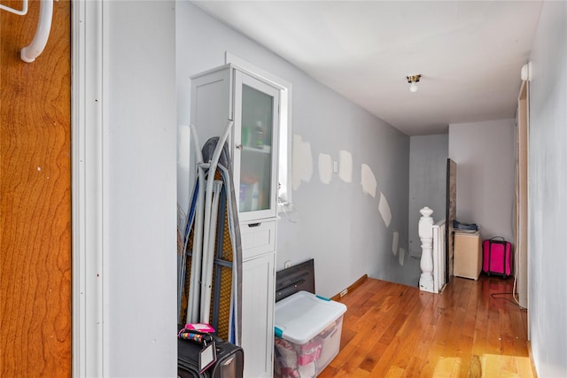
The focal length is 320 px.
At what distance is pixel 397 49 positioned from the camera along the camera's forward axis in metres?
2.34

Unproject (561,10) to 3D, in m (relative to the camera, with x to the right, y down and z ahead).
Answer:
(1.10, -0.71, 1.26)

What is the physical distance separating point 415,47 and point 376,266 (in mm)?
3137

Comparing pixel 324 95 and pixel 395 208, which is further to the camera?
pixel 395 208

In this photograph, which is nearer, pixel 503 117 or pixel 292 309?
pixel 292 309

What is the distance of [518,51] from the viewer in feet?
7.70

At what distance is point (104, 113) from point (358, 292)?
3.52 metres

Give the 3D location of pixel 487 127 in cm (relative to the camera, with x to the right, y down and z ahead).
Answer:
(307, -92, 478)

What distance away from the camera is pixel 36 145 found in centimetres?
57

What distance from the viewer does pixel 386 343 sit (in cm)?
250

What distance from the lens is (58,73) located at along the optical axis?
593 mm

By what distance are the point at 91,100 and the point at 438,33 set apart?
2.20 metres

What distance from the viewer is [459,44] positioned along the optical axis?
2.26 m

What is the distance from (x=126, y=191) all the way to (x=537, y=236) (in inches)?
89.0

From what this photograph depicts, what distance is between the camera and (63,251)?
1.98 ft

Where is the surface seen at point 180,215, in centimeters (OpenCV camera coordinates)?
(-55, 14, 169)

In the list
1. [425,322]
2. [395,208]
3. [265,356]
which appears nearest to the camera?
[265,356]

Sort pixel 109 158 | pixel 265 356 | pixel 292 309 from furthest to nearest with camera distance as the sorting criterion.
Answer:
pixel 292 309 → pixel 265 356 → pixel 109 158

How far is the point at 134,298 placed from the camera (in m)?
0.70

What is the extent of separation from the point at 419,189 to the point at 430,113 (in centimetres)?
213

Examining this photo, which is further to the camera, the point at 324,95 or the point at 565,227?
the point at 324,95

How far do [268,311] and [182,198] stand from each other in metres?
0.82

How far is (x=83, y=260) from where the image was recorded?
615 millimetres
